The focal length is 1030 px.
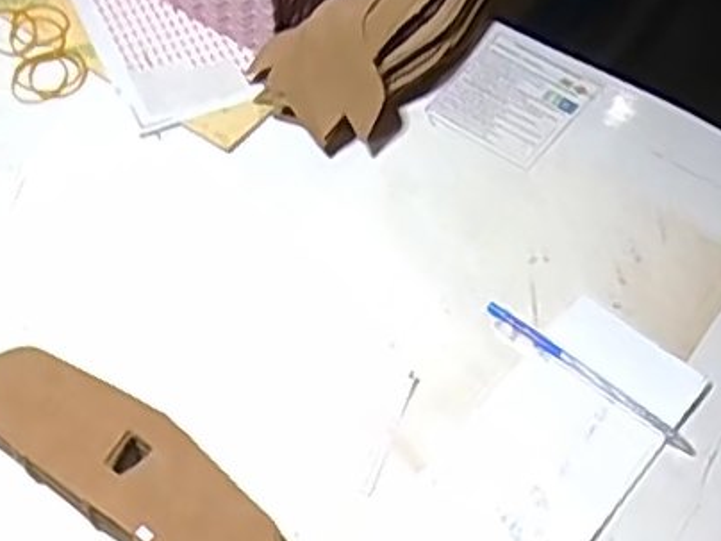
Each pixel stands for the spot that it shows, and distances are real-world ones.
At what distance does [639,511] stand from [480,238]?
0.648 feet

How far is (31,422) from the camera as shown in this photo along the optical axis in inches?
21.37

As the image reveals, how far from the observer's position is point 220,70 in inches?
28.72

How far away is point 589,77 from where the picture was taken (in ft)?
2.43

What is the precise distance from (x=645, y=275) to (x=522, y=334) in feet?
0.31

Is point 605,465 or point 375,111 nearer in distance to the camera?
point 605,465

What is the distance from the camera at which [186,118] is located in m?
0.71

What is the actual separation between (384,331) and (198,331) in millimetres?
116

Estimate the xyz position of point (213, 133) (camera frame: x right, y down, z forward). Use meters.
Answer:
(-0.100, -0.093, 0.698)

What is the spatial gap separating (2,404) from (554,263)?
1.113ft

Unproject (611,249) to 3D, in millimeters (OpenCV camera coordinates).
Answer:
(161, -14, 658)

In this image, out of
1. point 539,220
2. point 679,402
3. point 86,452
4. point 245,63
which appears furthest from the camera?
point 245,63

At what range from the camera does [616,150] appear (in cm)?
70.3

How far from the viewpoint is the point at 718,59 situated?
181.9 cm

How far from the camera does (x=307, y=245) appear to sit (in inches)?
26.34

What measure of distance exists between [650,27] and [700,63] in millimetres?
120

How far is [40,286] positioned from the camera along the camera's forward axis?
642mm

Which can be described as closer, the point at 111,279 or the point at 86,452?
the point at 86,452

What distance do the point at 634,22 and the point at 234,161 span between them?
1.27 metres

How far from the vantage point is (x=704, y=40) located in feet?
5.99

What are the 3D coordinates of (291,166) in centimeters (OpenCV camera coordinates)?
(-4.6, -7.0, 69.4)

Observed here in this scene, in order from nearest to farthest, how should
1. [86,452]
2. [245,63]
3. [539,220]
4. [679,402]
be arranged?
[86,452] < [679,402] < [539,220] < [245,63]

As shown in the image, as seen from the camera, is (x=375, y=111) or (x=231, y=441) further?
(x=375, y=111)
